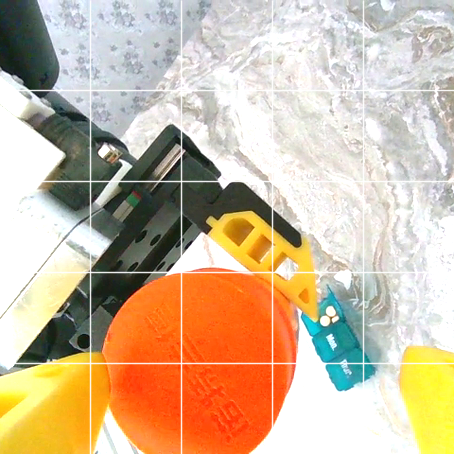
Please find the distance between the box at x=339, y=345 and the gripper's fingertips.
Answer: 0.295 m.
